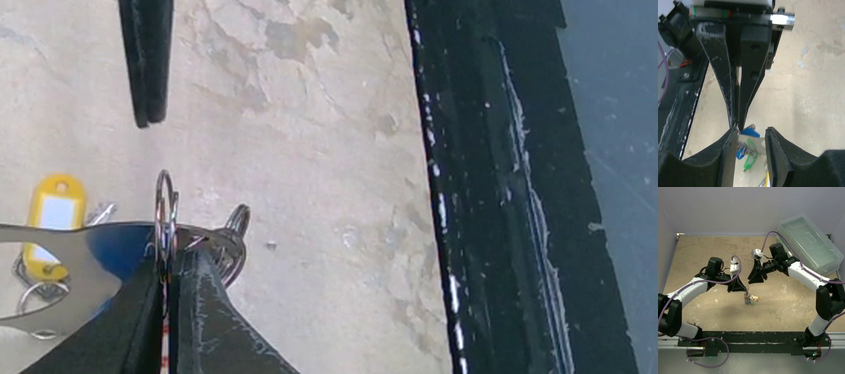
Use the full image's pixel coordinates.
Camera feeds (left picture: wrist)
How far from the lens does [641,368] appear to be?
1.294 ft

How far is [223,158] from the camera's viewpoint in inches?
12.87

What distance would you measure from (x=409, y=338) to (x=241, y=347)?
259 mm

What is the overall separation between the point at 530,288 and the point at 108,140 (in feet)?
0.785

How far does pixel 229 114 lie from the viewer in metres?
0.338

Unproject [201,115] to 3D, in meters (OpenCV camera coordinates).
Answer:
(-0.066, -0.036, 0.329)

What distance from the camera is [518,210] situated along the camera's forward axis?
1.313 feet

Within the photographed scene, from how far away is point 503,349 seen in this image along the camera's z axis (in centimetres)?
36.0

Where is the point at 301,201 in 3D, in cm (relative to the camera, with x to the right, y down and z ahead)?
(-1.5, 0.7, 34.0)

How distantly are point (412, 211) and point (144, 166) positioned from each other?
0.150 m

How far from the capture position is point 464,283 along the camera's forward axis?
36.6 centimetres

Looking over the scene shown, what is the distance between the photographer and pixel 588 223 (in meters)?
0.419

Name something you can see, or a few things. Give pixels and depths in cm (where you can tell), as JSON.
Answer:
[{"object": "small wire rings", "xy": [167, 210]}, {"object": "yellow tag", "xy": [52, 209], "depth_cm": 27.5}]

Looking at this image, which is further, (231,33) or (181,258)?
(231,33)

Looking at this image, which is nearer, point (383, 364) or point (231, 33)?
point (383, 364)

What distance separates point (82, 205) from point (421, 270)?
0.585 feet

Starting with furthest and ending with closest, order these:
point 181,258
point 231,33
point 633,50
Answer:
1. point 633,50
2. point 231,33
3. point 181,258

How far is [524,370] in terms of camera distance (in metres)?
0.361
